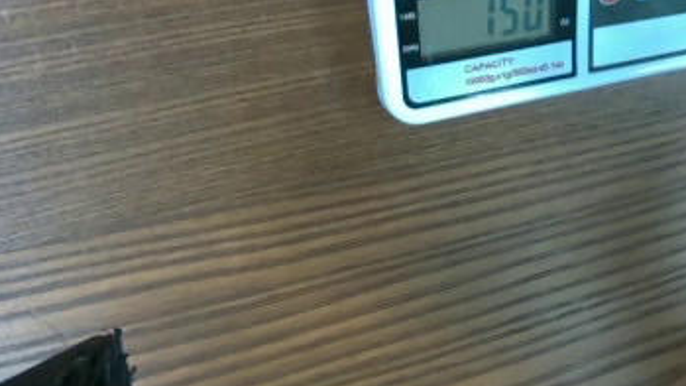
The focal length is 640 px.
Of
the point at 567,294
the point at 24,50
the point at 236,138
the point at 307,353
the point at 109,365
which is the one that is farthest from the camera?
the point at 567,294

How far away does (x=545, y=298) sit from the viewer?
0.269 m

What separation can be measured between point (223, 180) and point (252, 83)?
0.034 meters

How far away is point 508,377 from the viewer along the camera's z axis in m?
0.277

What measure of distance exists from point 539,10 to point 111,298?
173 millimetres

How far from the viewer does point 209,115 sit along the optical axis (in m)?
0.214

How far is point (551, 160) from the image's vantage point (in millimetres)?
248

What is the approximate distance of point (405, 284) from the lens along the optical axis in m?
0.250

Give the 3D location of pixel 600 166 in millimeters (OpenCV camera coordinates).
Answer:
(108, -11, 255)

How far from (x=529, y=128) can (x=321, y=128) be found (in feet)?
0.270

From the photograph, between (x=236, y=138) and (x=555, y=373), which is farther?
(x=555, y=373)

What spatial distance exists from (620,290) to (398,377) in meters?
0.108

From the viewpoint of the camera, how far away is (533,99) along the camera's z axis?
0.223 metres

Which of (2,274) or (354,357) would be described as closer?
(2,274)

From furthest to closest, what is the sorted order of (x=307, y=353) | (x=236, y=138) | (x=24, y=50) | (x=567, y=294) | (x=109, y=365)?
(x=567, y=294) → (x=307, y=353) → (x=236, y=138) → (x=24, y=50) → (x=109, y=365)

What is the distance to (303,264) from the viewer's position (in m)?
0.238

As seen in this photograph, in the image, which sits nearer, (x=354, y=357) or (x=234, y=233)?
(x=234, y=233)

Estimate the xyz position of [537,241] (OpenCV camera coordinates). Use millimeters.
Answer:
(81, 20, 259)

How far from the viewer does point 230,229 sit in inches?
8.96

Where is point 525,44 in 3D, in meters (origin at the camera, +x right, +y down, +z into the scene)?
(0.064, -0.052, 0.213)

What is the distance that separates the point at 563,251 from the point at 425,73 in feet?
0.352

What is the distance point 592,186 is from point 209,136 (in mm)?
154

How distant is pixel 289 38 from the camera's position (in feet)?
0.694
